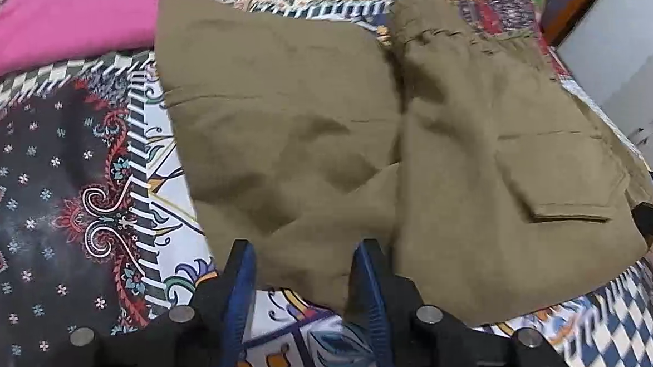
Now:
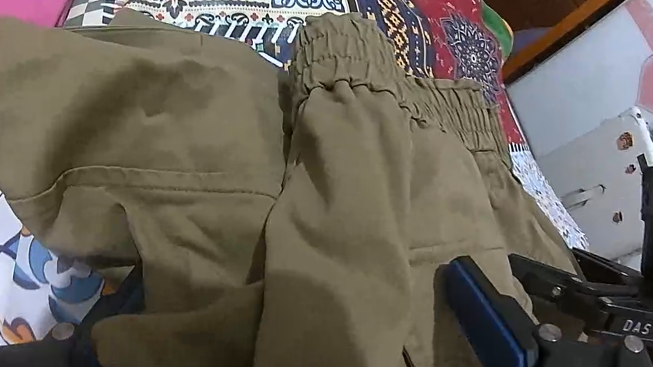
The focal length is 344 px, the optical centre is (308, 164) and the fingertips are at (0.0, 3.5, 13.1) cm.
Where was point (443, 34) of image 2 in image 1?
out of view
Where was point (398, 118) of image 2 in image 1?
[471, 51]
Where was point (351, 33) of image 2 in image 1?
[425, 0]
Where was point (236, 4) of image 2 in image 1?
out of view
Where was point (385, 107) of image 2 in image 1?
[460, 44]
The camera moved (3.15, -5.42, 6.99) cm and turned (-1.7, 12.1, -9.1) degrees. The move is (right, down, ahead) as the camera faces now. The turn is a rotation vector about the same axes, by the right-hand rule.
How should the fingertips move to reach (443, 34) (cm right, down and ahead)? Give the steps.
In image 1: out of view, so can't triangulate
Depth ≈ 29.9 cm
Right of the camera ≈ 13.2 cm
Down from the camera ≈ -12.7 cm
From the fingertips = (right, down, depth) - fingertips = (13.2, -12.7, 29.9) - (0.0, 3.5, 13.1) = (13.2, -16.2, 16.8) cm
Is that point where the fingertips would close? no
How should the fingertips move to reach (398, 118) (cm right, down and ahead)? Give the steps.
In image 1: (471, 51)
Lens distortion: too large to triangulate
Depth ≈ 12.3 cm
Right of the camera = (x - centre x) * depth / focal length = (398 - 308) * 12.3 / 344 = 3.2 cm
Down from the camera = (y - centre y) * depth / focal length = (118 - 164) * 12.3 / 344 = -1.6 cm
From the fingertips = (right, down, depth) - fingertips = (3.2, -1.6, 12.3) - (0.0, 3.5, 13.1) = (3.2, -5.1, -0.8) cm
Is that point where the fingertips would close? no
